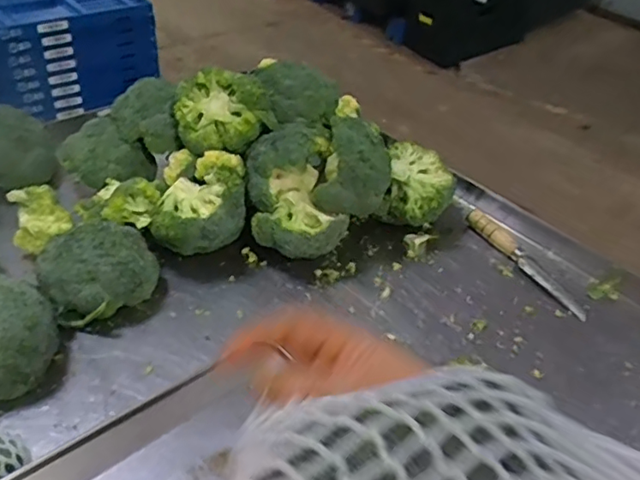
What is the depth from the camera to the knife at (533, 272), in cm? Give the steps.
Edges: (469, 212), (585, 311)
Physical size across the line of sight ≈ 20.3 cm
Size in the image = √((585 − 469)² + (311 − 212)²) = 153 px
Focal length ≈ 580 px
Distance = focal length × physical size / size in the image = 580 × 20.3 / 153 = 77.0 cm
